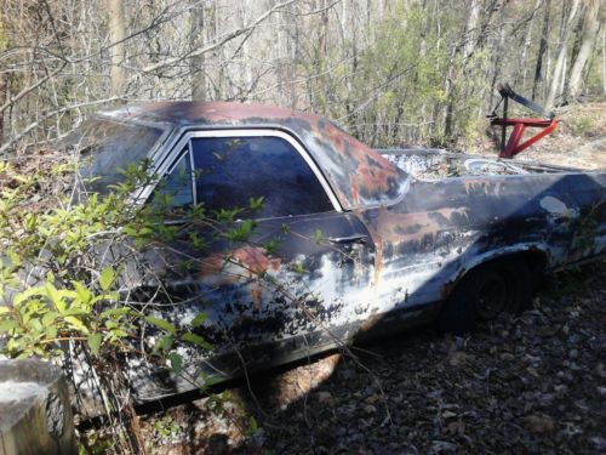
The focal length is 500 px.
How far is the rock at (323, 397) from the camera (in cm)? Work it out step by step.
Endpoints: (317, 397), (333, 397)
Real size: about 9.7 cm
Apparent size = 333 - 317 = 16 px
Distance = focal length * real size / apparent size = 500 * 9.7 / 16 = 303.1 cm
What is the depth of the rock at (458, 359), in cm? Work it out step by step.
Endpoints: (448, 358), (467, 358)
Real size: about 12.6 cm
Apparent size = 467 - 448 = 19 px
Distance = focal length * real size / apparent size = 500 * 12.6 / 19 = 331.6 cm
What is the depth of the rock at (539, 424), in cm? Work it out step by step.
Endpoints: (524, 424), (555, 424)
Real size: about 16.9 cm
Apparent size = 555 - 524 = 31 px
Distance = focal length * real size / apparent size = 500 * 16.9 / 31 = 272.6 cm
